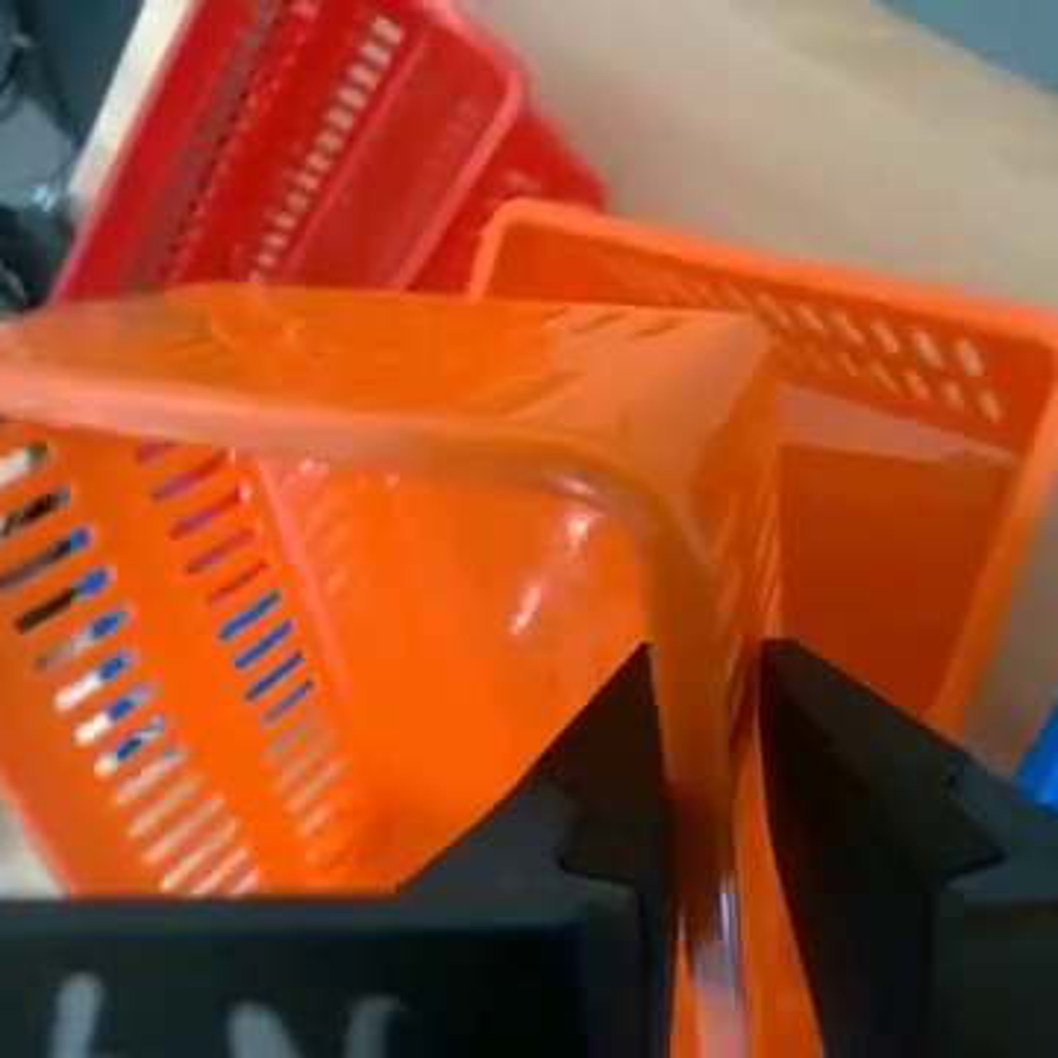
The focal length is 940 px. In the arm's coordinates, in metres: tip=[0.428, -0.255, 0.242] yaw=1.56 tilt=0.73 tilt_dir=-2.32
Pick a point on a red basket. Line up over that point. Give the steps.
Red basket: pixel (298, 148)
Spot straight below the gripper: (908, 663)
Gap right in the picture: about -0.176 m
Gap up in the picture: about 0.147 m
Picture right, in the arm's axes = (cos(yaw), sin(yaw)) = (cos(1.56), sin(1.56)) = (0.011, 1.000)
Picture up, in the arm's axes = (-sin(yaw), cos(yaw)) = (-1.000, 0.011)
Move = gap right * picture right + gap up * picture up = -0.176 * (0.011, 1.000) + 0.147 * (-1.000, 0.011) = (-0.149, -0.174) m
Goal = tip + move = (0.428, -0.255) + (-0.149, -0.174) = (0.279, -0.429) m
Distance to move = sqrt((-0.149)^2 + (-0.174)^2) = 0.229 m
Lined up before the move (within 0.02 m)? 0.229 >= 0.02, so no
